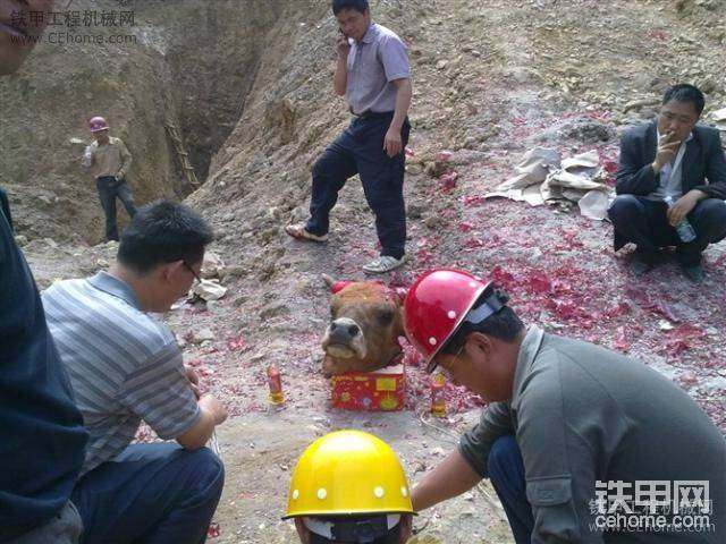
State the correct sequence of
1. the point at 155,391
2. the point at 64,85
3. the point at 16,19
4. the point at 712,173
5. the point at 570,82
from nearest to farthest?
1. the point at 16,19
2. the point at 155,391
3. the point at 712,173
4. the point at 570,82
5. the point at 64,85

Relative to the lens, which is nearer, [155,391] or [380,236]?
[155,391]

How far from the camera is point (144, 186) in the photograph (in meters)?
13.8

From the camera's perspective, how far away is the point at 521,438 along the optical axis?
206cm

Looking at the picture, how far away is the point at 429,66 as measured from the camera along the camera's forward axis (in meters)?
9.76

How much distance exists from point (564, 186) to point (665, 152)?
137 cm

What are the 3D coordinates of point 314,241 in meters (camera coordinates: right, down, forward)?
(-0.45, -0.28, 6.91)

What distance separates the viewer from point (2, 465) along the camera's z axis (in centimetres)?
177

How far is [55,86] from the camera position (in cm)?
1366

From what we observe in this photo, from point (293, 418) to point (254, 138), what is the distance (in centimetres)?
740

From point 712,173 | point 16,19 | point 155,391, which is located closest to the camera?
point 16,19

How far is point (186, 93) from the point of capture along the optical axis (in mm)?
15781

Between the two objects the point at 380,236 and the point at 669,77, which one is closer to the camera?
the point at 380,236

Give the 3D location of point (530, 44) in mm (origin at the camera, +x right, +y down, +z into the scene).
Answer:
(2137, -2905, 9516)

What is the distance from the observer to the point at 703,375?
4781 millimetres

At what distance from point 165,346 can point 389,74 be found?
3.67 metres

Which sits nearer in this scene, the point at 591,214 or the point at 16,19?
the point at 16,19

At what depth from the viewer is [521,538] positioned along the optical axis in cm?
265

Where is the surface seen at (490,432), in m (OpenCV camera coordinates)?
(0.46, 0.58, 2.69)

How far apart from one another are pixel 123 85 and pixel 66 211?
3062mm

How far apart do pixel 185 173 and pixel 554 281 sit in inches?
425

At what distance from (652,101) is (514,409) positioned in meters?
6.97

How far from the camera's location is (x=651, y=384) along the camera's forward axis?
215cm
